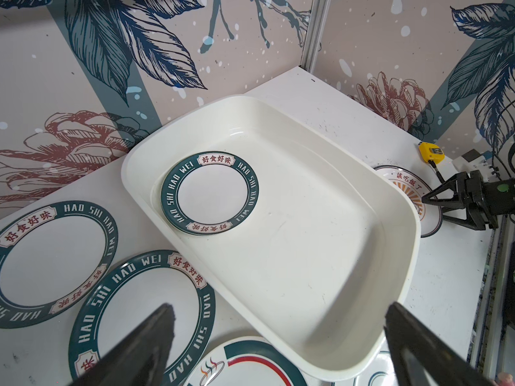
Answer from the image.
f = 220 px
Does the plastic bin @ (306, 266) lie on the left-hand or right-hand side of the gripper? Right.
The plastic bin @ (306, 266): how far in front of the fingers, along the direction the hand points? I need it in millimetres. A rough figure will do. 223 millimeters.
